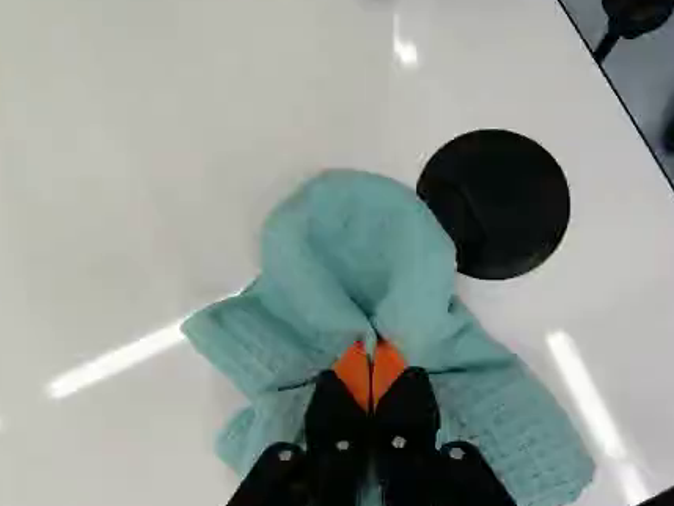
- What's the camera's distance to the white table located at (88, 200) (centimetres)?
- Approximately 25.1 cm.
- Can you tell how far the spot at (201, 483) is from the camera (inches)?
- Approximately 8.4 in.
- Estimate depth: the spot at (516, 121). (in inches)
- Approximately 8.9 in.
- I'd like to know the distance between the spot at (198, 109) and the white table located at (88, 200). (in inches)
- Approximately 3.5 in.
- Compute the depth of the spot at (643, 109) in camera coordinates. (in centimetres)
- Approximately 96.6 cm.
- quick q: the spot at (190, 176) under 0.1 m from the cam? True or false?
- False.
